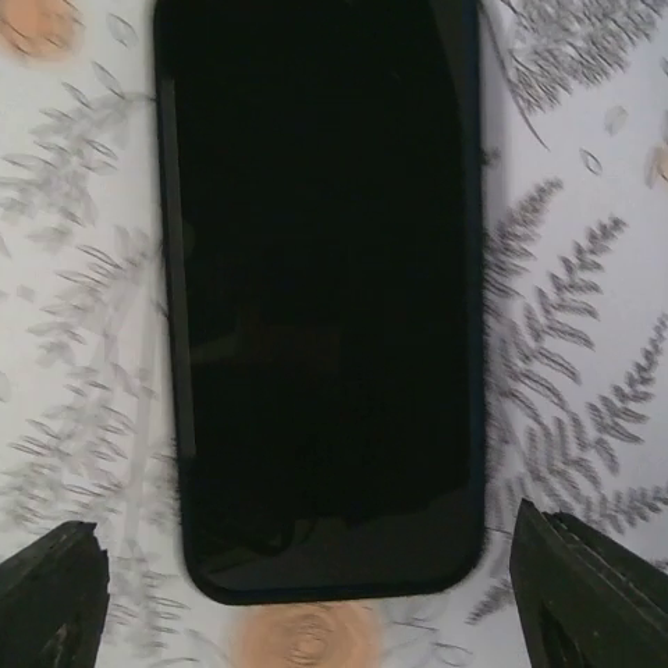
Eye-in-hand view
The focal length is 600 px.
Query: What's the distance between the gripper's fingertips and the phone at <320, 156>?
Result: The gap between the jaw tips and the phone at <320, 156> is about 4 in.
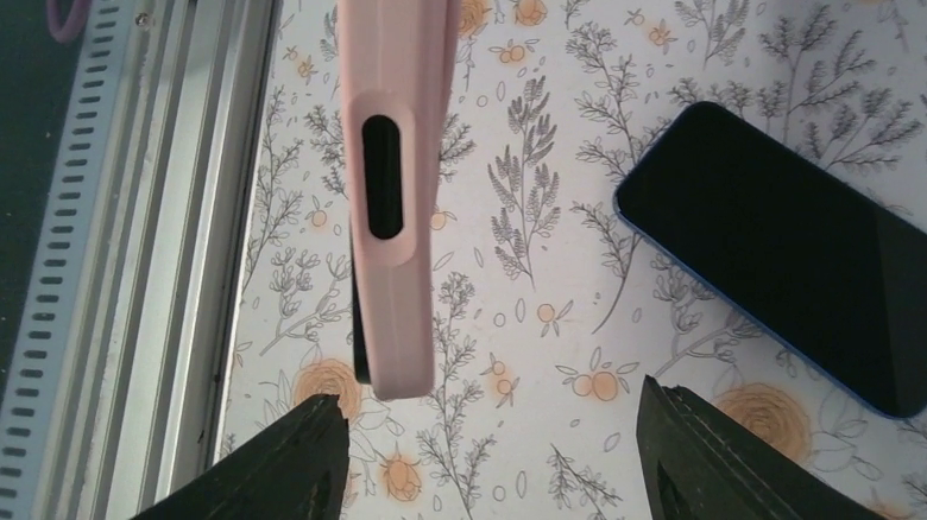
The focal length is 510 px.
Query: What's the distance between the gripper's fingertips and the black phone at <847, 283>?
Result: The gap between the jaw tips and the black phone at <847, 283> is about 7 in.
